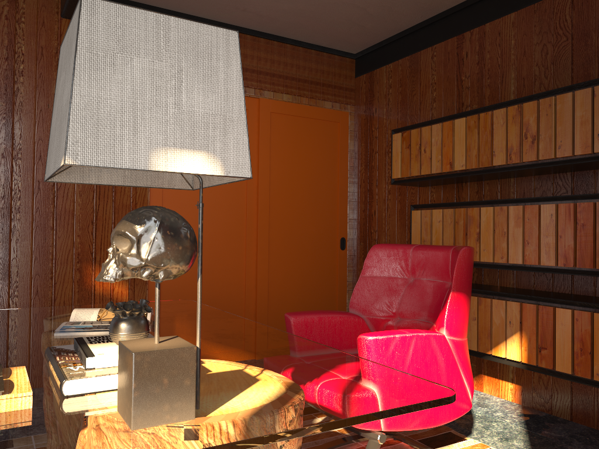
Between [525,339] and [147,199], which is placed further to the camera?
[147,199]

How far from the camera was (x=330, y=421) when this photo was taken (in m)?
0.99

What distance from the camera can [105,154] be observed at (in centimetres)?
82

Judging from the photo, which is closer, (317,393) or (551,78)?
(317,393)

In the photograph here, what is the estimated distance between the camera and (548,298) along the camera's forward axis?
8.60 feet

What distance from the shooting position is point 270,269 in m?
4.13

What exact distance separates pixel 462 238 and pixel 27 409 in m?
2.56

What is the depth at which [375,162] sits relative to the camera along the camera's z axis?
428cm

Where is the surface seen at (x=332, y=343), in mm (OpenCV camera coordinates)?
(144, 517, 2255)

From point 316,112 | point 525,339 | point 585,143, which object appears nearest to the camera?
point 585,143

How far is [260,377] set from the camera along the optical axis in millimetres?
1291

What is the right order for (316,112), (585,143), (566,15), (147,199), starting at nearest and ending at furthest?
1. (585,143)
2. (566,15)
3. (147,199)
4. (316,112)

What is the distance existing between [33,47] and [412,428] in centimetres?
311

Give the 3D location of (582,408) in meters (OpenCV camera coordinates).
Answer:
(1.51, 0.98, 2.76)

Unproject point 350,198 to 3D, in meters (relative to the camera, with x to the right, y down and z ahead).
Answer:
(0.44, -0.23, 4.52)

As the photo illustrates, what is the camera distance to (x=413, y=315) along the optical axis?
230cm

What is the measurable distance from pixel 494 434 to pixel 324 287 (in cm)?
200

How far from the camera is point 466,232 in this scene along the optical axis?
3.07 metres

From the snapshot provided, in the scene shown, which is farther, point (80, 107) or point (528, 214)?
point (528, 214)

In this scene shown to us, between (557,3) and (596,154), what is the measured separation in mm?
1053

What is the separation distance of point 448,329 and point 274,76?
2818mm

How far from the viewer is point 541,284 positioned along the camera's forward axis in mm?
2981

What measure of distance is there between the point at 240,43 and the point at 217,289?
1.89 m
